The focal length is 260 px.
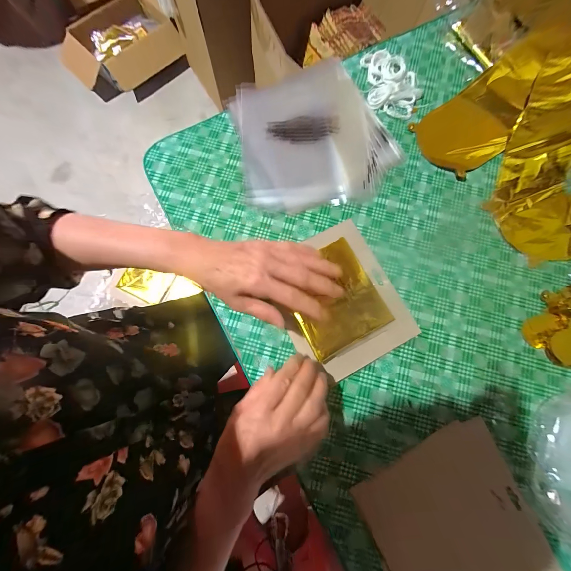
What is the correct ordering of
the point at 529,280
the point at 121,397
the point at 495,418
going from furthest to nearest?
the point at 529,280 → the point at 495,418 → the point at 121,397

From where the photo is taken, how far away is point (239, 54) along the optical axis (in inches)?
47.71

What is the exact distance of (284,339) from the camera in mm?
357

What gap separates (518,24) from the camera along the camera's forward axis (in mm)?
422

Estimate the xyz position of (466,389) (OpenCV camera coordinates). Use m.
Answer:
(0.242, 0.138, 0.345)

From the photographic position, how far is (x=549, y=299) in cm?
36.8

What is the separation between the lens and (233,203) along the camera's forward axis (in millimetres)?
398

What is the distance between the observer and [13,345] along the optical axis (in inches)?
7.26

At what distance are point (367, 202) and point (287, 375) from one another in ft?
0.925

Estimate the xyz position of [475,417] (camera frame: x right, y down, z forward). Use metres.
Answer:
(0.249, 0.173, 0.339)

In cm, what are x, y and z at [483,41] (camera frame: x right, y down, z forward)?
(34.0, -41.8, 44.3)

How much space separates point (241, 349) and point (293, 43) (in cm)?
122.0

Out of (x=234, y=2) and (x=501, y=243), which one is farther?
(x=234, y=2)

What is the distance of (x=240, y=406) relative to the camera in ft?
0.972

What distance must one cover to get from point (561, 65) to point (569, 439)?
1.829 ft

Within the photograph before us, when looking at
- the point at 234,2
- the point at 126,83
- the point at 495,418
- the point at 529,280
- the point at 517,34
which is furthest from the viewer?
the point at 126,83

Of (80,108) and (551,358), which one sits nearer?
(551,358)

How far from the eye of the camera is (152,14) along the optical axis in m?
1.212

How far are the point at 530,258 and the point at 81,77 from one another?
1.819 meters

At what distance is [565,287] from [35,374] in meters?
0.607

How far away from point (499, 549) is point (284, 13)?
4.523 feet

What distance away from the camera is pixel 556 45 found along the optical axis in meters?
0.413
